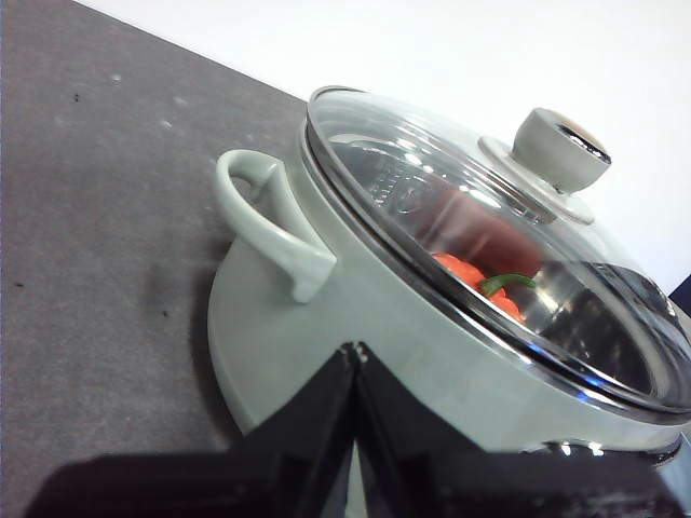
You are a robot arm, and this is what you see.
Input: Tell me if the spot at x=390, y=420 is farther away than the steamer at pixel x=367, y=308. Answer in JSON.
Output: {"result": false}
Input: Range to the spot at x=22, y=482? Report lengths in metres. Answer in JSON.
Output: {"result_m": 0.186}
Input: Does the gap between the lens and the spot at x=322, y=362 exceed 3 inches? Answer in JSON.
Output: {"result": true}
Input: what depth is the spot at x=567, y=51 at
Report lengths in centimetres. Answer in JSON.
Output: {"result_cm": 81.6}
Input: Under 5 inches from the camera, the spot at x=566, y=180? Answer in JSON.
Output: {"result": false}
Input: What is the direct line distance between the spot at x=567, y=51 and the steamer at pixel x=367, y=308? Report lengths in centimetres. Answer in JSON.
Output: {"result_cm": 81.0}
